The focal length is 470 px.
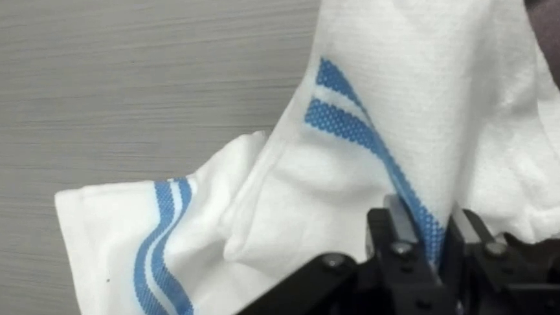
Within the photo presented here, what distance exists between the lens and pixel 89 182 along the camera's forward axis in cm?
36.4

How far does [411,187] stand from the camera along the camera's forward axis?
154 mm

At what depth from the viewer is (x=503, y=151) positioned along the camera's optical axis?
163 millimetres

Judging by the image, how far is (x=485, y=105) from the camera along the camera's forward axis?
0.157 m

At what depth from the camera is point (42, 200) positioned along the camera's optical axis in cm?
38.8

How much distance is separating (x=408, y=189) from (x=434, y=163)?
1.3 cm

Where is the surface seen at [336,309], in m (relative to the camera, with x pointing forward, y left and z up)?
(0.109, -0.013, -0.036)

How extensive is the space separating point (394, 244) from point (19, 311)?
389 mm

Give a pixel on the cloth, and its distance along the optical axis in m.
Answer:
(421, 25), 0.144 m

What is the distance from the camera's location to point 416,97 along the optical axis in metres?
0.147

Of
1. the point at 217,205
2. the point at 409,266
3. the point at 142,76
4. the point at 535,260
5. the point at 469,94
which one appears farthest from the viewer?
the point at 142,76

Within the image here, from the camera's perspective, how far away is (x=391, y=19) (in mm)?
146

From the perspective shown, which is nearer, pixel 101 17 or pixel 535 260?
pixel 535 260

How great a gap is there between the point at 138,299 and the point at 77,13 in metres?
0.202

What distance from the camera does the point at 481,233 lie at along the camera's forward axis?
0.134 metres

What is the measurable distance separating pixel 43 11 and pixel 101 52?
60 mm

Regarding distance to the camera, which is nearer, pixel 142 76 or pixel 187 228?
pixel 187 228

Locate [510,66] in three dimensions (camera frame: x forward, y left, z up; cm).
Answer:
(15.2, -7.7, 3.0)
